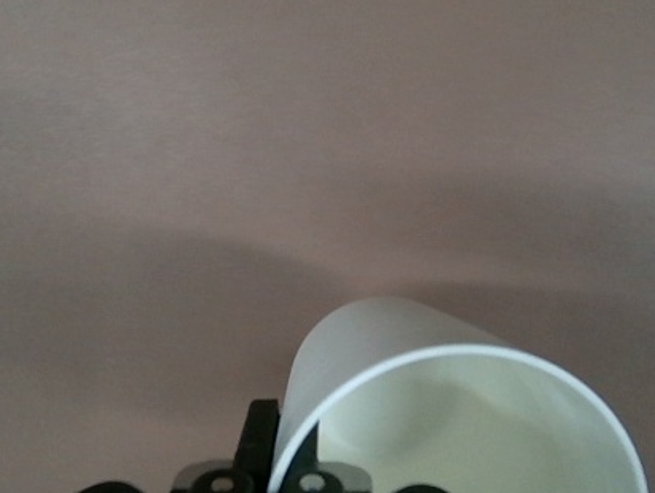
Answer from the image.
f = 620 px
how far away is the spot at <284, 380> from the camera in this shot
Round it.
=> It's about 26cm away.
how far away is the cup at <474, 457> from the camera in this shot
Round it.
=> It's about 19cm away.
how far away is the spot at <168, 437> from the camera in this shot
Round it.
=> It's about 26cm away.
how far away is the spot at <329, 141> from the camera in this shot
Round it.
=> It's about 24cm away.
how far away is the spot at <180, 273> from the camera in this shot
Round it.
=> It's about 25cm away.
how far away is the spot at <609, 436> from the camera in this shot
Round it.
=> It's about 14cm away.
Compute the depth of the spot at <31, 190> in camera coordinates. Round it.
=> Approximately 25cm.
Guess how far the spot at <278, 452> is from the lens. Round it.
=> Roughly 13cm.
